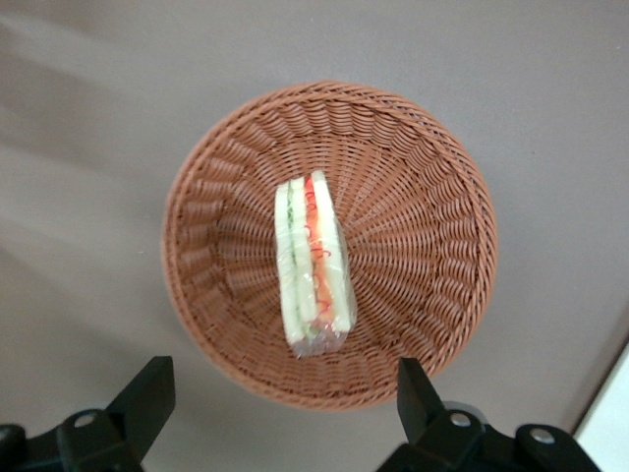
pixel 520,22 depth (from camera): 342 mm
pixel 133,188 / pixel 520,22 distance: 401 mm
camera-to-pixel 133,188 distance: 389 mm
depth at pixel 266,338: 391 mm
